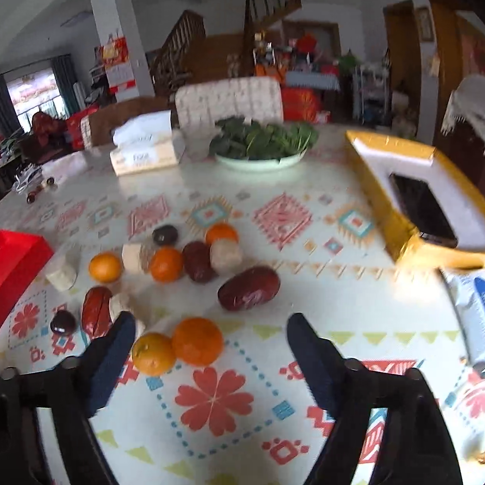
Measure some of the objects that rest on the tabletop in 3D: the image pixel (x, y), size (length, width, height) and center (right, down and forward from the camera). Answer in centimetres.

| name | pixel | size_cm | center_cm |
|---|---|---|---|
| red date | [255, 286] | [4.9, 2.4, 2.8] | [0.7, 4.3, 18.8] |
| orange fruit | [166, 265] | [3.0, 2.5, 3.2] | [-6.9, 2.6, 21.3] |
| red date | [196, 255] | [3.8, 2.5, 2.7] | [-4.0, 2.2, 21.8] |

